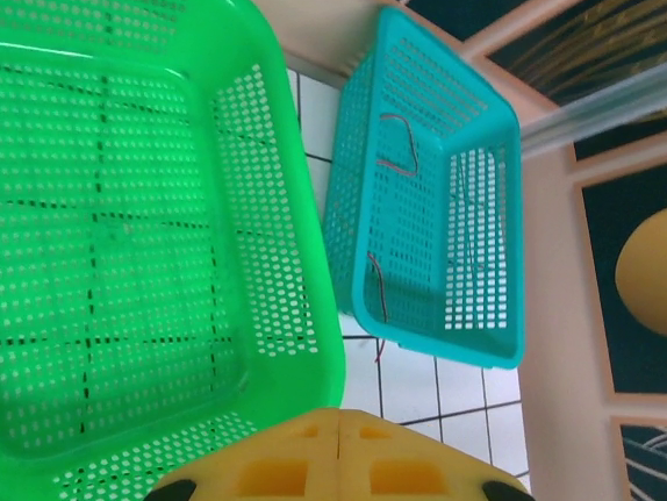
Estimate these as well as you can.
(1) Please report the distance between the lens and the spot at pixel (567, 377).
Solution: 27.2 in.
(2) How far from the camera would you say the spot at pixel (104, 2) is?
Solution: 13.4 in.
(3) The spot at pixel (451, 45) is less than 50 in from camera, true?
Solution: Yes.
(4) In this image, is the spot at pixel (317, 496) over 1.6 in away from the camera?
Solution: Yes.
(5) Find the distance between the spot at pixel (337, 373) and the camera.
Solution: 14.0 in.
